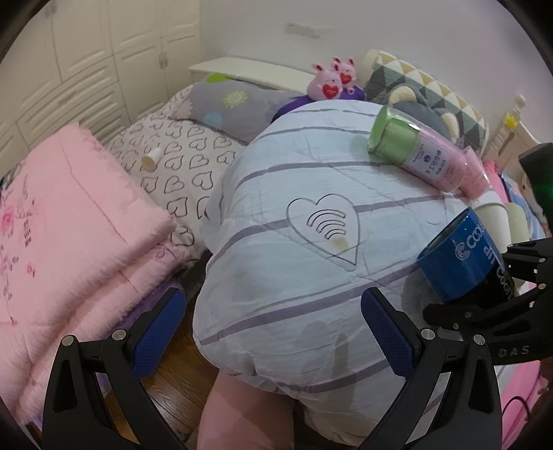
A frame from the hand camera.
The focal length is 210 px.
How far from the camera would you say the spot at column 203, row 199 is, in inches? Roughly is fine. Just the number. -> 27
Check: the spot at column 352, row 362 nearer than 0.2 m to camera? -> yes
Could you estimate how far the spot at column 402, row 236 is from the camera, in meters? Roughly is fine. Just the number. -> 0.17
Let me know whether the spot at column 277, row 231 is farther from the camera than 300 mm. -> no
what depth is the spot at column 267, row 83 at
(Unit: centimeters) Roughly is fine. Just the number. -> 93
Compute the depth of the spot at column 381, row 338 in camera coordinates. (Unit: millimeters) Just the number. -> 81
